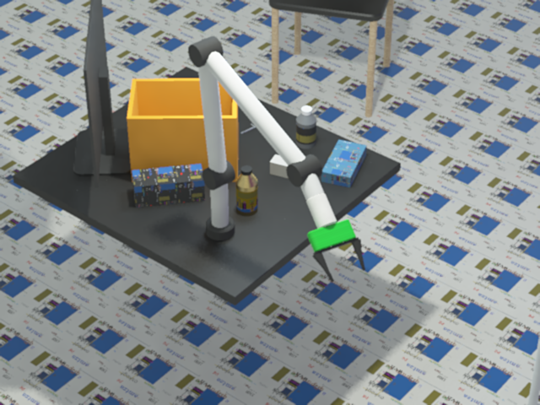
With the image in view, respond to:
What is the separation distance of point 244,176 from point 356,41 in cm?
221.8

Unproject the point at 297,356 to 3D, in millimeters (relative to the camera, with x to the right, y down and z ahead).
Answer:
(86, 485, 4209)

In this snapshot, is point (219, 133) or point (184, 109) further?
point (184, 109)

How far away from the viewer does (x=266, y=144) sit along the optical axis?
3.945 metres

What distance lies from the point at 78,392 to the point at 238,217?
33.13 inches

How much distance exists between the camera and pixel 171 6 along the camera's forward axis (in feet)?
19.483

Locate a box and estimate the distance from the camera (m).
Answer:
(343,163), 3.811 m

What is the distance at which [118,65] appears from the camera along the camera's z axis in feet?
18.221

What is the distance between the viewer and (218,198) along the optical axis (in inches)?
138.74

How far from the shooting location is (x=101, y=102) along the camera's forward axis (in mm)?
3770

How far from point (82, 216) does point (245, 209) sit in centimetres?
45.2

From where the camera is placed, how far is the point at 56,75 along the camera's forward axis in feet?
18.022

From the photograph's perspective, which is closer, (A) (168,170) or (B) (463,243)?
(A) (168,170)

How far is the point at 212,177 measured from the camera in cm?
346.9

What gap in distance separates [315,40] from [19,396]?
2290 millimetres

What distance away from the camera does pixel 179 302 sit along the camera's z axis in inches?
173.52

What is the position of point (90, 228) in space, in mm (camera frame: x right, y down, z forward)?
(-632, 91, 4712)

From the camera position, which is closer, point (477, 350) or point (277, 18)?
point (477, 350)
